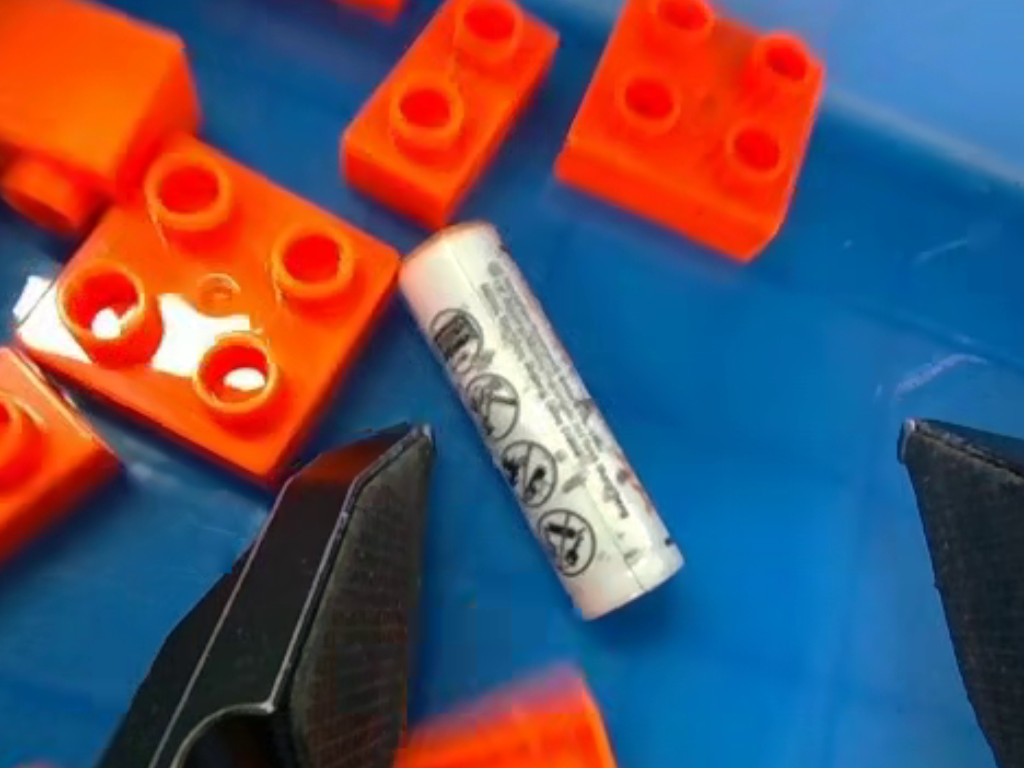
Operator: Sanity check: how long is the battery at pixel (537, 419) really? Use cm. A rough figure will do. Don't use digits.
Robot: Five centimetres
Operator: Range to the battery at pixel (537, 419)? Use cm. A rough figure will do. Don't use digits.
Robot: Ten centimetres
Operator: Is the battery at pixel (537, 419) more than 2.8 centimetres in width? Return a boolean.
Robot: False
